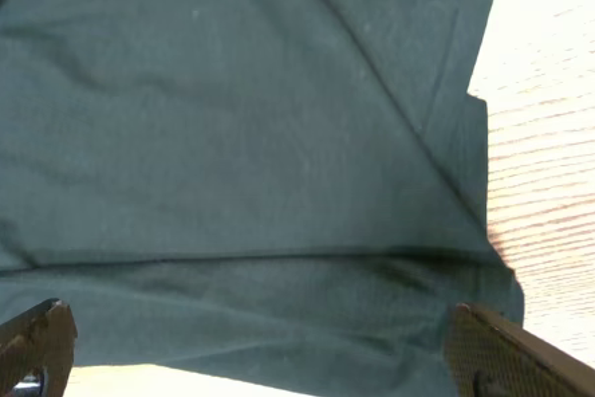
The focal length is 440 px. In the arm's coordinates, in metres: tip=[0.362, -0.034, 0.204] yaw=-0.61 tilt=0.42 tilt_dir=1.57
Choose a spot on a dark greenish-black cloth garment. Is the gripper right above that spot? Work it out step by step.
Dark greenish-black cloth garment: pixel (160, 134)
Going straight down, the gripper lands at: (338, 190)
Offset right in the picture ~ -0.136 m
Offset up in the picture ~ 0.036 m
Picture right, in the arm's axes = (cos(yaw), sin(yaw)) = (cos(-0.61), sin(-0.61)) = (0.820, -0.573)
Picture up, in the arm's axes = (-sin(yaw), cos(yaw)) = (0.573, 0.820)
Move = offset right * picture right + offset up * picture up = -0.136 * (0.820, -0.573) + 0.036 * (0.573, 0.820) = (-0.091, 0.107) m
Goal = tip + move = (0.362, -0.034) + (-0.091, 0.107) = (0.271, 0.073) m
Distance to move = sqrt((-0.091)**2 + 0.107**2) = 0.140 m
Lined up (within 0.02 m)? 0.140 >= 0.02, so no
